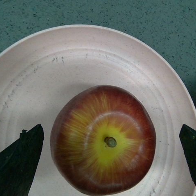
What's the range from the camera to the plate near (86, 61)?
around 179 mm
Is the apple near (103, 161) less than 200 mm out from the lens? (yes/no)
yes
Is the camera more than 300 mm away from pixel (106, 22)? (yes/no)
no
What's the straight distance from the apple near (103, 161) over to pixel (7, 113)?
around 109 mm
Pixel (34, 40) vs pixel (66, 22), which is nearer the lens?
pixel (34, 40)
